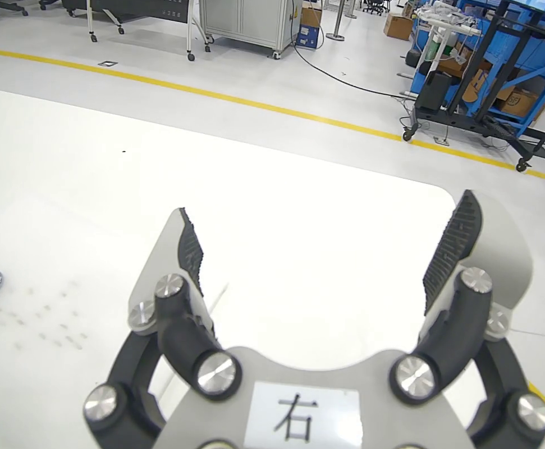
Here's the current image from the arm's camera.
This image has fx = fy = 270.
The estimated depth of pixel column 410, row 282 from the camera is 334 millimetres.
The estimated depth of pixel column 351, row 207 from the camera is 407 millimetres.
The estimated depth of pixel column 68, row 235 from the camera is 338 millimetres.
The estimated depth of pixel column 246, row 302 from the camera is 305 millimetres.
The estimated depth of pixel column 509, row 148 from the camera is 1878 millimetres.
